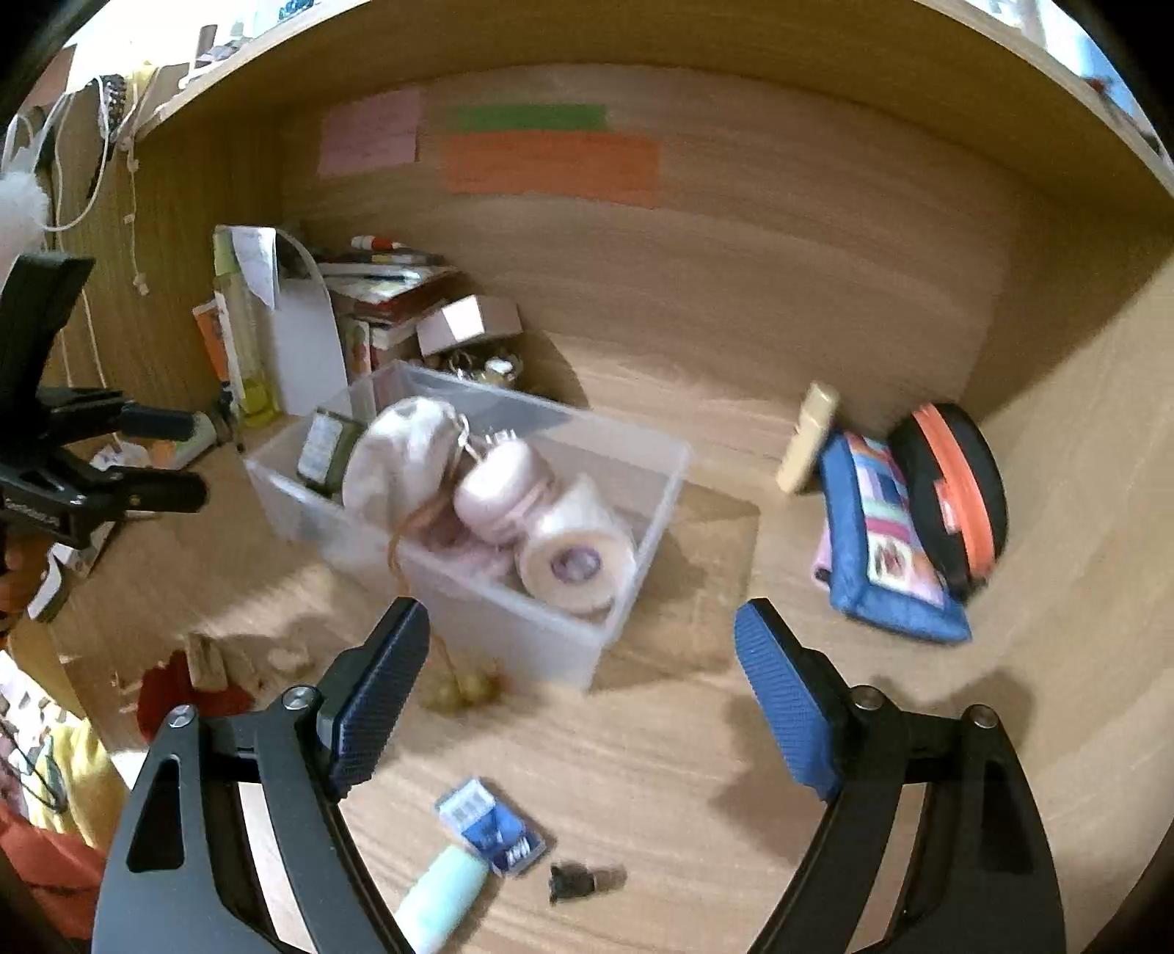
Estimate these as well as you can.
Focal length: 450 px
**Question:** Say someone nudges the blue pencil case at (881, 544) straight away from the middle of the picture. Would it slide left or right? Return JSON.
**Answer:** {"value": "right"}

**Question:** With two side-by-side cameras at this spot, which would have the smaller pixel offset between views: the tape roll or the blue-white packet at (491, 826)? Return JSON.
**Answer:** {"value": "the tape roll"}

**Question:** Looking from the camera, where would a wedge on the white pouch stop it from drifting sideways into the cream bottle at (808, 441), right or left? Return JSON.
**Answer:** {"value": "right"}

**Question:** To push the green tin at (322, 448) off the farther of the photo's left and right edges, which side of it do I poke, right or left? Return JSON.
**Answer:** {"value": "left"}

